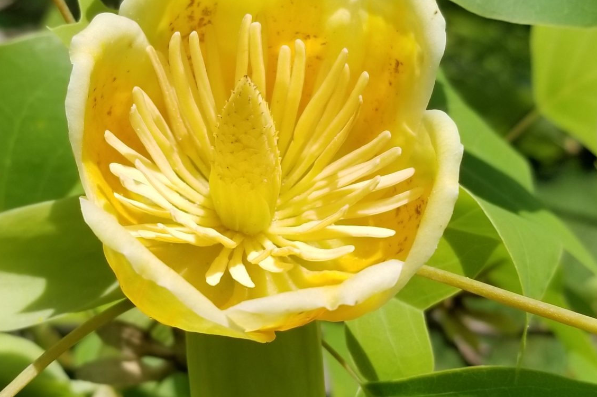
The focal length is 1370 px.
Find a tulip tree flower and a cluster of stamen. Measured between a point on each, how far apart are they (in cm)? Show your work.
Tulip tree flower: at (263, 182), depth ≈ 19.1 cm
Cluster of stamen: at (254, 159), depth ≈ 18.7 cm
Gap across the image ≈ 0.3 cm
Depth gap = 19.1 - 18.7 = 0.4 cm
Straight-line distance = sqrt(gap across the image^2 + depth gap^2) = sqrt(0.3^2 + 0.4^2) = 0.5 cm
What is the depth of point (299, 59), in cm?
19.9
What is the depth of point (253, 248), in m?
0.198
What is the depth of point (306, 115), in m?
0.202
